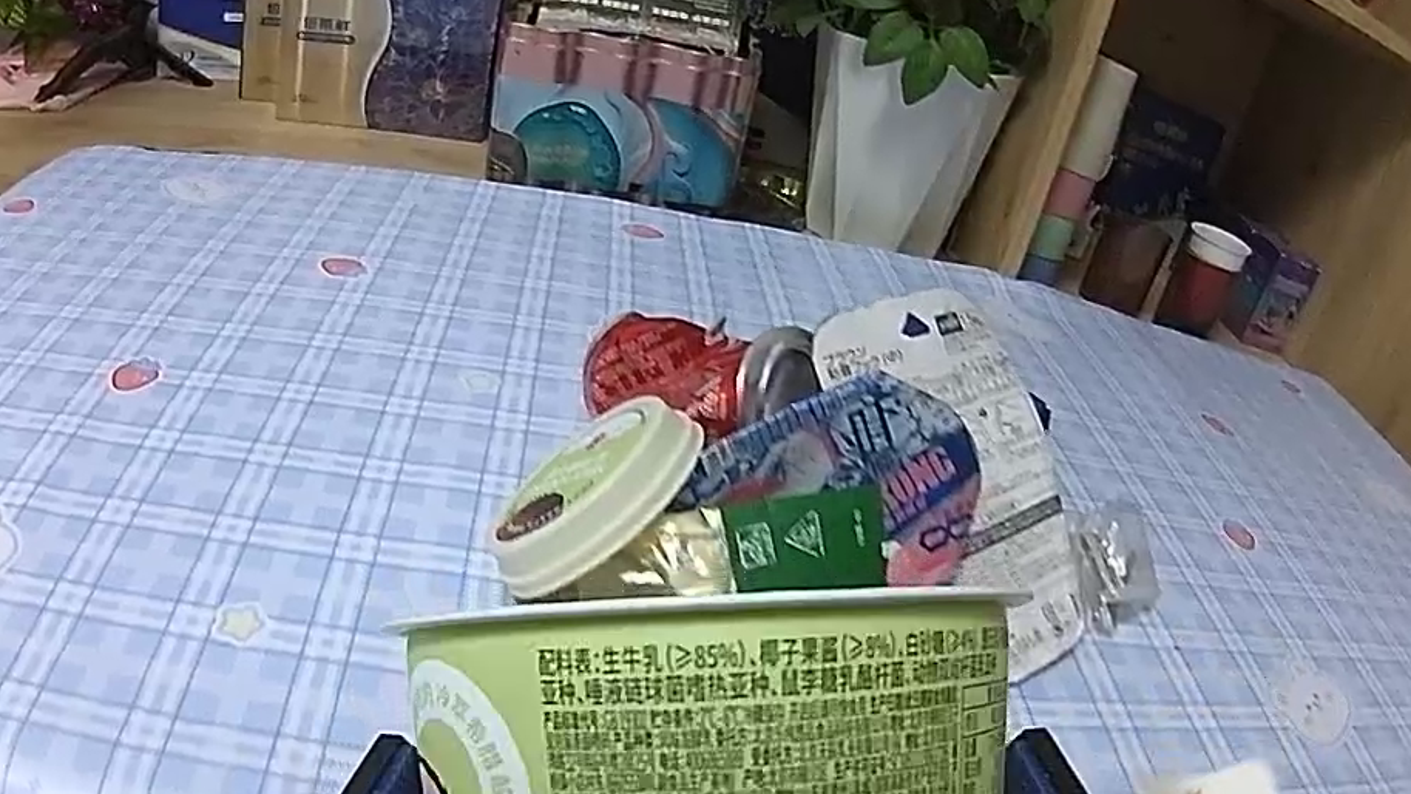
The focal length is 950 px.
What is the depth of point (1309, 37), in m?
0.86
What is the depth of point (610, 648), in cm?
8.8
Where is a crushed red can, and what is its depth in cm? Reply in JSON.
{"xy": [675, 362], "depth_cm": 41.9}
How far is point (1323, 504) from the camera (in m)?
0.59
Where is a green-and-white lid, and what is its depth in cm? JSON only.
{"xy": [615, 479], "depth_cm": 31.2}
